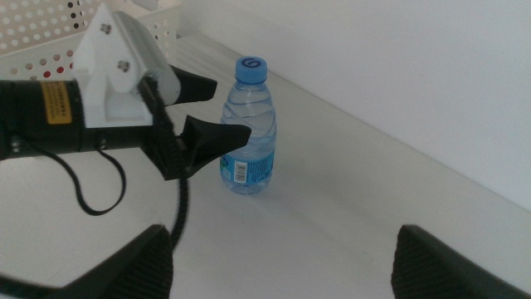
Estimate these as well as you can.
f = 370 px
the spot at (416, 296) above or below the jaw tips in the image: Below.
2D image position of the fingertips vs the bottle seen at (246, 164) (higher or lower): Lower.
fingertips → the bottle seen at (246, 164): 11.9 inches.
